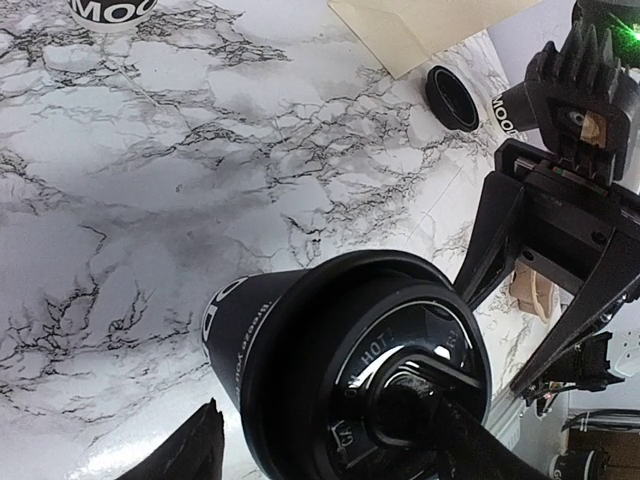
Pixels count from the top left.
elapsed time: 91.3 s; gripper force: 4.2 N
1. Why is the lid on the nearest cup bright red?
The lid on the nearest cup is actually black, not red.
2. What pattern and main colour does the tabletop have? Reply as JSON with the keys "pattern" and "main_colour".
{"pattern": "marble", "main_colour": "white"}
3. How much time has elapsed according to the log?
The elapsed time is 91.3 s.
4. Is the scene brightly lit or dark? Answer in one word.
Bright
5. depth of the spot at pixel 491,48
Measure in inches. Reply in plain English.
I'd say 22.3 inches.
